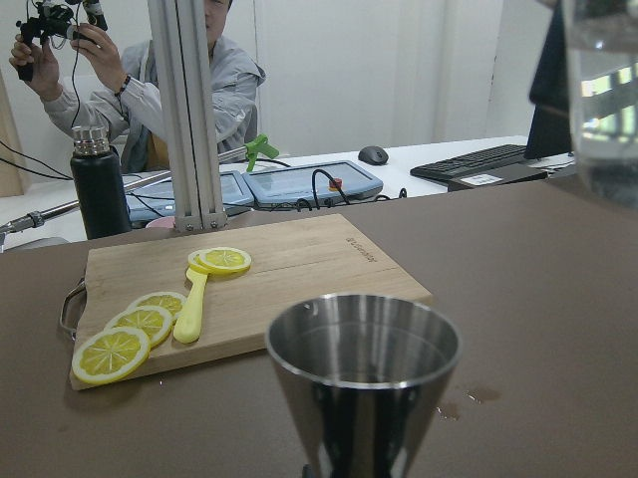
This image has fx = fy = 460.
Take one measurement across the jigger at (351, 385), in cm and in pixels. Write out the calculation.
Physical size ≈ 3.9 cm
Edge pixels: (281, 385), (445, 385)
Size in the image = 445 − 281 = 164 px
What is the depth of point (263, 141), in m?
1.203
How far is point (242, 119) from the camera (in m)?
1.407
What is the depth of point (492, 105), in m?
2.220
